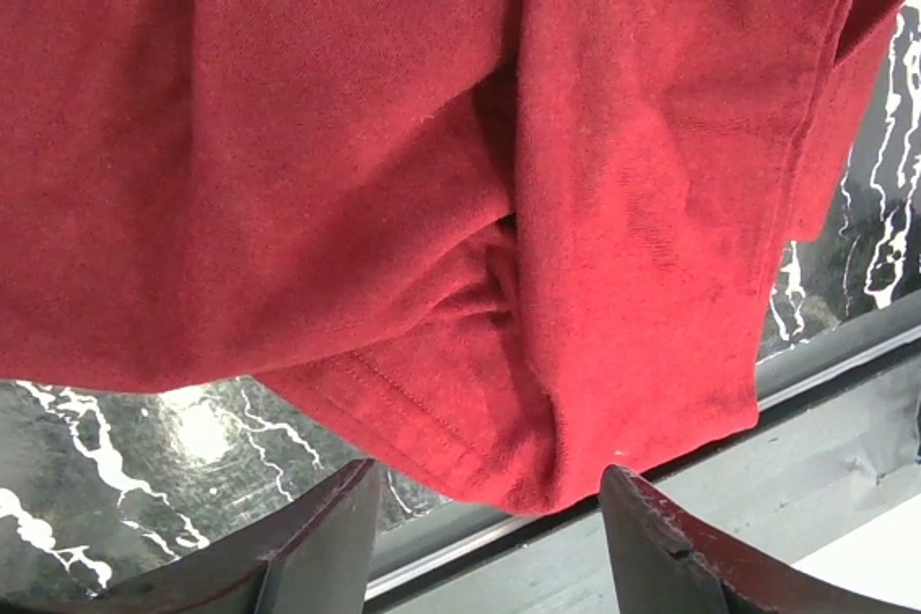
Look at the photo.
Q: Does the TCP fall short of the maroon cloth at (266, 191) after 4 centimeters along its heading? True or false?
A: true
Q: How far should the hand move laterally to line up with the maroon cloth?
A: Best guess: 6.1 centimeters left.
